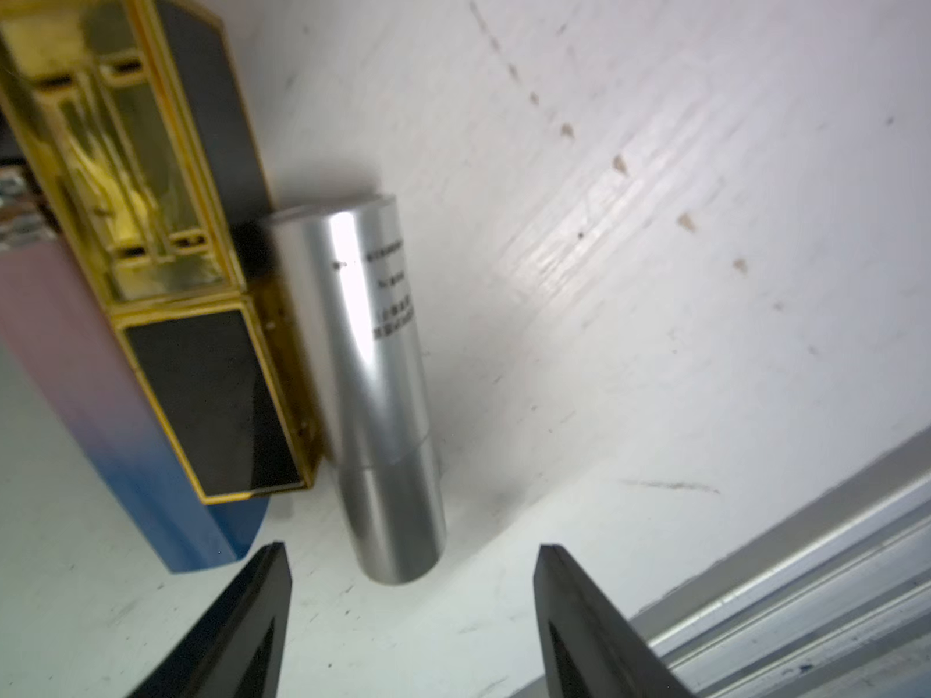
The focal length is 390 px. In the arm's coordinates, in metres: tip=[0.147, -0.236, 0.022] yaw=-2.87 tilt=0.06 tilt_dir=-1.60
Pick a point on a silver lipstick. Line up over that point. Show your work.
Silver lipstick: pixel (375, 394)
Where the gripper would land: (424, 515)
Gap right in the image: about -0.009 m
Gap up in the image: about 0.050 m
Image right, in the arm's axes = (cos(yaw), sin(yaw)) = (cos(-2.87), sin(-2.87)) = (-0.963, -0.268)
Image up, in the arm's axes = (-sin(yaw), cos(yaw)) = (0.268, -0.963)
Move = gap right * image right + gap up * image up = -0.009 * (-0.963, -0.268) + 0.050 * (0.268, -0.963) = (0.022, -0.046) m
New position = tip + move = (0.147, -0.236) + (0.022, -0.046) = (0.169, -0.282) m
Distance to move = sqrt(0.022^2 + (-0.046)^2) = 0.051 m
Lined up to begin with (within 0.02 m)? 0.051 >= 0.02, so no
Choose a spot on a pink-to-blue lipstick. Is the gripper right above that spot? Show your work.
Pink-to-blue lipstick: pixel (102, 410)
Where the gripper would land: (424, 515)
Gap right in the image: about -0.056 m
Gap up in the image: about 0.047 m
Image right, in the arm's axes = (cos(yaw), sin(yaw)) = (cos(-2.87), sin(-2.87)) = (-0.963, -0.268)
Image up, in the arm's axes = (-sin(yaw), cos(yaw)) = (0.268, -0.963)
Move = gap right * image right + gap up * image up = -0.056 * (-0.963, -0.268) + 0.047 * (0.268, -0.963) = (0.067, -0.030) m
New position = tip + move = (0.147, -0.236) + (0.067, -0.030) = (0.214, -0.266) m
Distance to move = sqrt(0.067^2 + (-0.030)^2) = 0.073 m
Lined up (within 0.02 m)? 0.073 >= 0.02, so no
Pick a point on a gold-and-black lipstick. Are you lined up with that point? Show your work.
Gold-and-black lipstick: pixel (163, 273)
Where the gripper would land: (424, 515)
Gap right in the image: about -0.040 m
Gap up in the image: about 0.070 m
Image right, in the arm's axes = (cos(yaw), sin(yaw)) = (cos(-2.87), sin(-2.87)) = (-0.963, -0.268)
Image up, in the arm's axes = (-sin(yaw), cos(yaw)) = (0.268, -0.963)
Move = gap right * image right + gap up * image up = -0.040 * (-0.963, -0.268) + 0.070 * (0.268, -0.963) = (0.057, -0.057) m
New position = tip + move = (0.147, -0.236) + (0.057, -0.057) = (0.204, -0.293) m
Distance to move = sqrt(0.057^2 + (-0.057)^2) = 0.081 m
Lined up (within 0.02 m)? 0.081 >= 0.02, so no
